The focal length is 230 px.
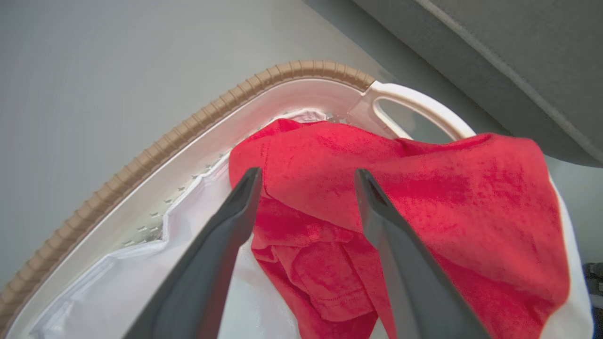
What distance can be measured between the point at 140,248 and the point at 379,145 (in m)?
0.204

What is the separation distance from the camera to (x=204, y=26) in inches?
13.13

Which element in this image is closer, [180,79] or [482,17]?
[482,17]

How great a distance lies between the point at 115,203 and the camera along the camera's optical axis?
148 millimetres

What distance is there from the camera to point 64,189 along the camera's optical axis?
0.267 metres

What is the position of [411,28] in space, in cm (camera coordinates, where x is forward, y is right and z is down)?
(26.2, 12.8, -17.7)

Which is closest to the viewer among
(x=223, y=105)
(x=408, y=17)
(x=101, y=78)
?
(x=223, y=105)

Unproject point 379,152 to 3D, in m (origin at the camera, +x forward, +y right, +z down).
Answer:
(0.151, 0.051, -0.018)

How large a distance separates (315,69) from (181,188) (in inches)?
5.72

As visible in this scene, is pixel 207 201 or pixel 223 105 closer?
pixel 223 105

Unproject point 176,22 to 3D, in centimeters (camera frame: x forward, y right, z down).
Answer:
(32.8, -18.3, -23.1)

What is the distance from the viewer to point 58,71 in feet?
0.947

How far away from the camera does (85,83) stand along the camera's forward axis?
0.292 metres

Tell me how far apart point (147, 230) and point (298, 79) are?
0.171m

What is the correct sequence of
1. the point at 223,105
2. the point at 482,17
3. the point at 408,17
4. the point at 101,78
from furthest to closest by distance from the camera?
the point at 101,78, the point at 408,17, the point at 482,17, the point at 223,105

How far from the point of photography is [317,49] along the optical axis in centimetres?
35.7

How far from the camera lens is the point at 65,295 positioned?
142 millimetres

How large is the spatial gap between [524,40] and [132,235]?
37.6cm

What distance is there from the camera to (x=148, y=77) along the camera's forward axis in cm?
30.7

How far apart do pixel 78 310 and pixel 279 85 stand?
0.215m

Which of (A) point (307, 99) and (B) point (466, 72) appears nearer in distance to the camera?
(A) point (307, 99)

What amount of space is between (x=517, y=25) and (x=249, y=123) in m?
0.253

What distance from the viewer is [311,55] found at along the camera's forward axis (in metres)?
0.353
